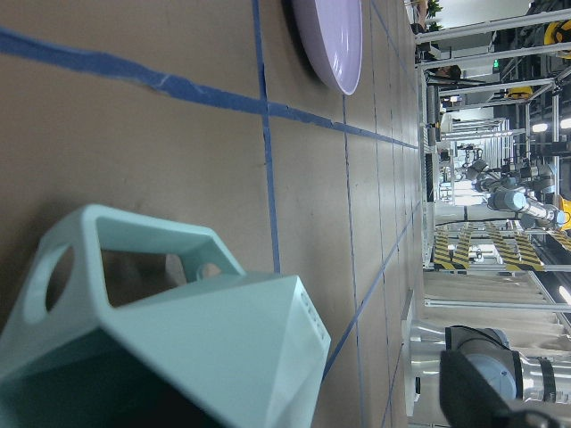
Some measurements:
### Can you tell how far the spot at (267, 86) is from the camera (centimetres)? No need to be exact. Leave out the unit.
29

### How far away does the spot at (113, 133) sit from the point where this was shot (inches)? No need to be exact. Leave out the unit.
6

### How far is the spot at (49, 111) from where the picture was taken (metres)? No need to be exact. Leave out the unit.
0.13

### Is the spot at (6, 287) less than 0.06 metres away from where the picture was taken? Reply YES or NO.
NO.

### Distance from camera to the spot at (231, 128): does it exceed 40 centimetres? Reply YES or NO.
NO.

